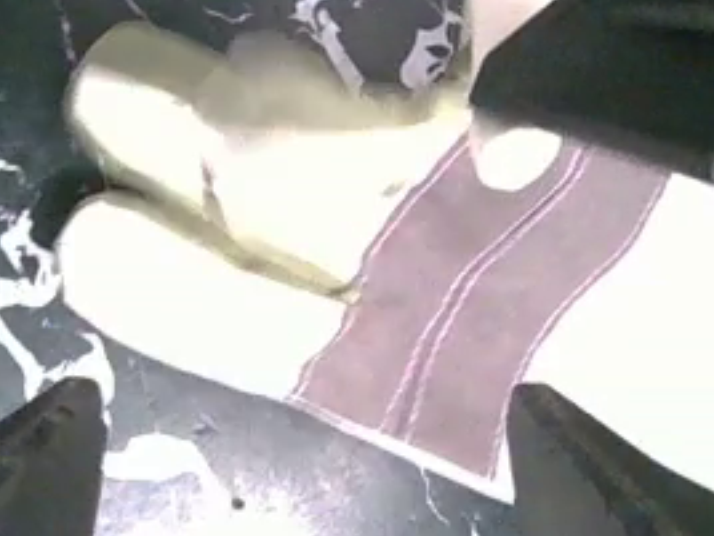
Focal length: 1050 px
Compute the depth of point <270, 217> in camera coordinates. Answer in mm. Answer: approximately 264 mm
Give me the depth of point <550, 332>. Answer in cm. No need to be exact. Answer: approximately 32 cm
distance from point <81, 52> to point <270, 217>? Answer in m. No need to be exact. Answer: approximately 0.06 m
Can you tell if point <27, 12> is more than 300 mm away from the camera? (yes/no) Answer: no
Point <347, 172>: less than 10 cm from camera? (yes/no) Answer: no
